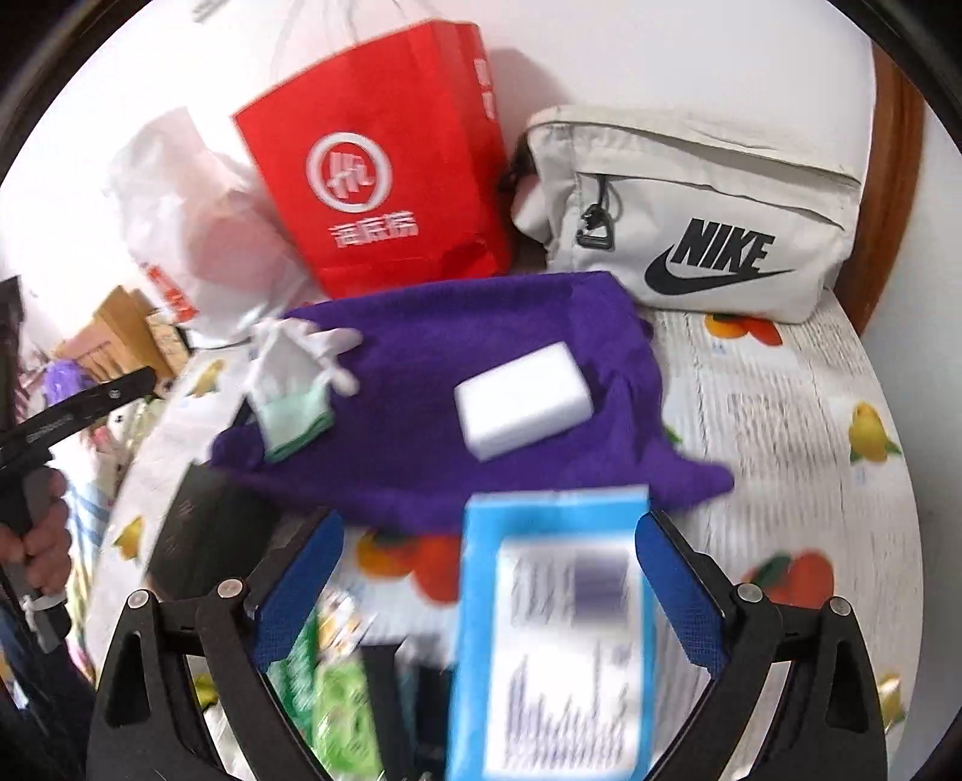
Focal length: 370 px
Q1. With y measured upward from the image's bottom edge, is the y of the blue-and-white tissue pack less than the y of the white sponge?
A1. Yes.

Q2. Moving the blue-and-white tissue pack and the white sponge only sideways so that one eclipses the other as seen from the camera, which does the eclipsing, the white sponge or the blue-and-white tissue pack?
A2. The blue-and-white tissue pack.

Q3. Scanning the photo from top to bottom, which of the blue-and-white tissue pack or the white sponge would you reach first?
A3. The white sponge.

